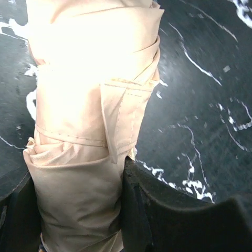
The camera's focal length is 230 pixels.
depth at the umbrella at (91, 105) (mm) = 90
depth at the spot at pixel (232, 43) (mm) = 164
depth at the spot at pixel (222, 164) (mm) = 182
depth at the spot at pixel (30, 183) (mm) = 91
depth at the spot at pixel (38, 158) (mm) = 95
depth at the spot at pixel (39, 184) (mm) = 96
